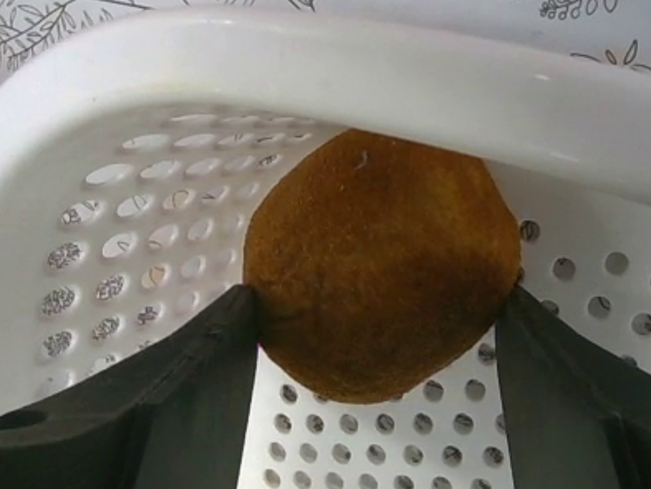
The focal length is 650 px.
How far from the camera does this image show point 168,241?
156 millimetres

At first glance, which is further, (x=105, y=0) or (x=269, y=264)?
(x=105, y=0)

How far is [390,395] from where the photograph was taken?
0.142m

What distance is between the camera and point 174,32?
0.268 feet

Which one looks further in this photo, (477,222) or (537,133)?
(477,222)

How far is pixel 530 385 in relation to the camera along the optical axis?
109 mm

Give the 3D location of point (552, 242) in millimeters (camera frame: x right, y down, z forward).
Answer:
(54, 0, 150)

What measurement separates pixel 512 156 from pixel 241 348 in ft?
0.236

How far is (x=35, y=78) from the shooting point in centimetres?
9.5

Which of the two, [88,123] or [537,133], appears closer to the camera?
[537,133]

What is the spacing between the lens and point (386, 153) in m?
0.125

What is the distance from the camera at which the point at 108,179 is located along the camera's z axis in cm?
12.6

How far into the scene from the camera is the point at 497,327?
0.142 metres

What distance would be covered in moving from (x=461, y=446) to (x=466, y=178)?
0.090 m

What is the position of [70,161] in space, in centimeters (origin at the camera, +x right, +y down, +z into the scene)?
(-4.1, -1.4, 10.9)

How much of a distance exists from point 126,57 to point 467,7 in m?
0.090

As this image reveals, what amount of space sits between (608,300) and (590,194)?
0.086ft

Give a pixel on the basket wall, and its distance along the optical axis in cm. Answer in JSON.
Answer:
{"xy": [549, 111], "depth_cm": 6.4}
